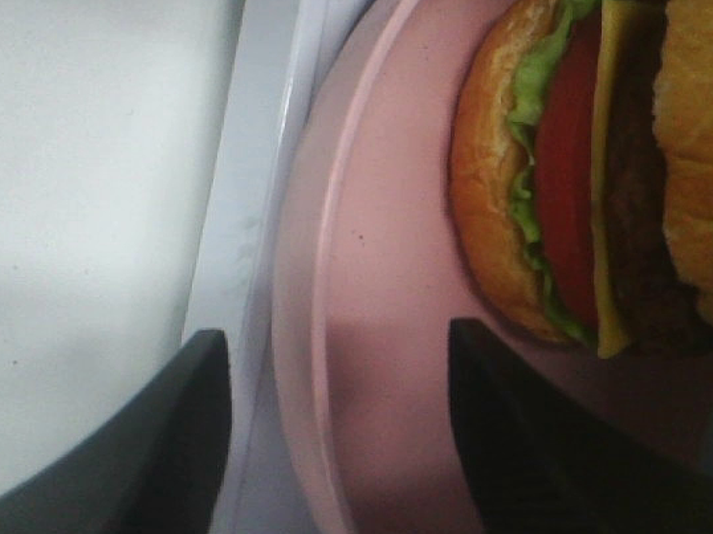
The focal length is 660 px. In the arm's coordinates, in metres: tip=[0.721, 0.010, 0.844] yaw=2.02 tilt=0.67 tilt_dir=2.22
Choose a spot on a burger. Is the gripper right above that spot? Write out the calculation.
Burger: at (604, 141)
Spot straight below the gripper: (200, 312)
Gap right in the image: about 0.077 m
Gap up in the image: about 0.042 m
Image right, in the arm's axes = (cos(yaw), sin(yaw)) = (cos(2.02), sin(2.02)) = (-0.434, 0.901)
Image up, in the arm's axes = (-sin(yaw), cos(yaw)) = (-0.901, -0.434)
Move = gap right * image right + gap up * image up = 0.077 * (-0.434, 0.901) + 0.042 * (-0.901, -0.434) = (-0.071, 0.051) m
Target = tip + move = (0.721, 0.010) + (-0.071, 0.051) = (0.650, 0.061) m
Distance to move = sqrt((-0.071)^2 + 0.051^2) = 0.087 m
Lined up (within 0.02 m)? 0.087 >= 0.02, so no
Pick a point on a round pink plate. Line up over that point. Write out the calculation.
Round pink plate: at (373, 280)
Spot straight below the gripper: (200, 312)
Gap right in the image: about 0.043 m
Gap up in the image: about 0.002 m
Image right, in the arm's axes = (cos(yaw), sin(yaw)) = (cos(2.02), sin(2.02)) = (-0.434, 0.901)
Image up, in the arm's axes = (-sin(yaw), cos(yaw)) = (-0.901, -0.434)
Move = gap right * image right + gap up * image up = 0.043 * (-0.434, 0.901) + 0.002 * (-0.901, -0.434) = (-0.020, 0.038) m
Target = tip + move = (0.721, 0.010) + (-0.020, 0.038) = (0.701, 0.048) m
Distance to move = sqrt((-0.020)^2 + 0.038^2) = 0.043 m
Lined up before moving (within 0.02 m)? 0.043 >= 0.02, so no
